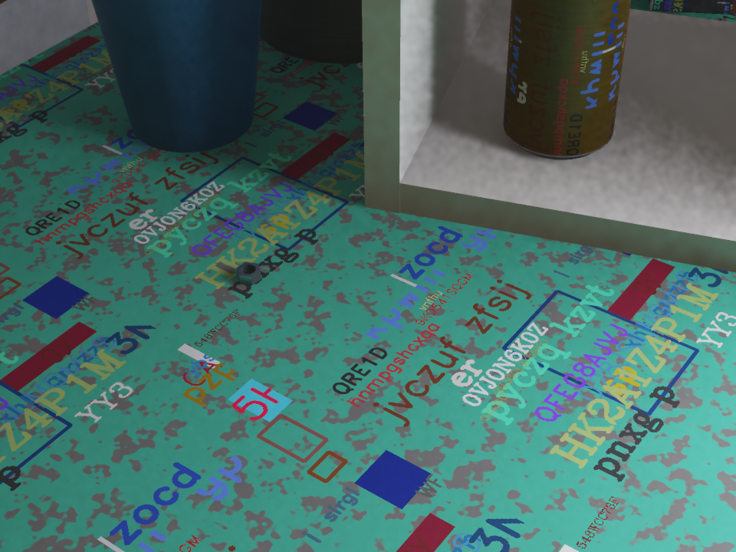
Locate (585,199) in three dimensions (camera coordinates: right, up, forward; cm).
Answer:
(9.9, 3.5, 56.8)

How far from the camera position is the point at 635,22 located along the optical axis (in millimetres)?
696

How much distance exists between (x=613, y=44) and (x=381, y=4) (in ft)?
0.358

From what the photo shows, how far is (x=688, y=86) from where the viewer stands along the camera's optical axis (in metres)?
0.643

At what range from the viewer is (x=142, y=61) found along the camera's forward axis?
23.36 inches

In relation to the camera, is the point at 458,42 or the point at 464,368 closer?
the point at 464,368

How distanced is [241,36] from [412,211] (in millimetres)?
118

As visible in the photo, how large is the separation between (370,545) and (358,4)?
0.338m

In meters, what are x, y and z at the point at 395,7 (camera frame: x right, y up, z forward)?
(0.011, 0.112, 0.523)

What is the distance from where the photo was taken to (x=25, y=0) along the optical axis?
5.279 feet

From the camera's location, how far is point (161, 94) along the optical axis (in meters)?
0.605

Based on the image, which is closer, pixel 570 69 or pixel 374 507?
pixel 374 507

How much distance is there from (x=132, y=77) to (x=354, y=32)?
0.139 m

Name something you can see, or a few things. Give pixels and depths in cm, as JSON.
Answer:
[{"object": "nut", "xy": [251, 271], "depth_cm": 55.5}]

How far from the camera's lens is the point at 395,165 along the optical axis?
1.882 ft

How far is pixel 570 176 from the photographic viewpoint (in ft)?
1.910

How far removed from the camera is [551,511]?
45.0 centimetres

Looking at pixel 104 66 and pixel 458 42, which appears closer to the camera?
pixel 458 42
